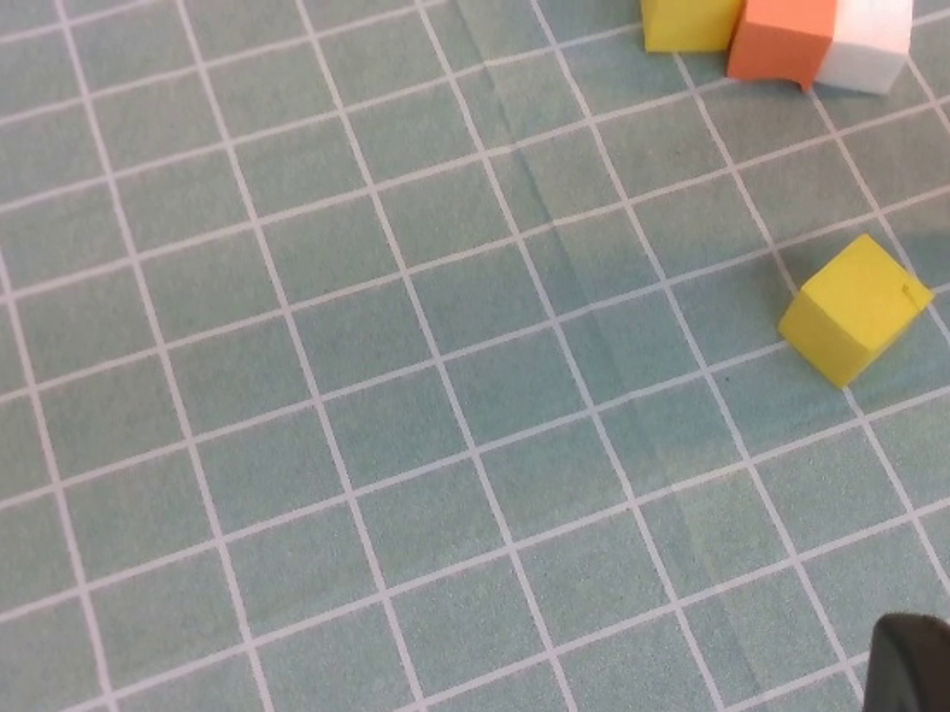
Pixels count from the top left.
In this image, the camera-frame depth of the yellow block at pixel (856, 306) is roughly 38 centimeters.
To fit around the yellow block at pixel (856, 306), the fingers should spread 5 centimeters.
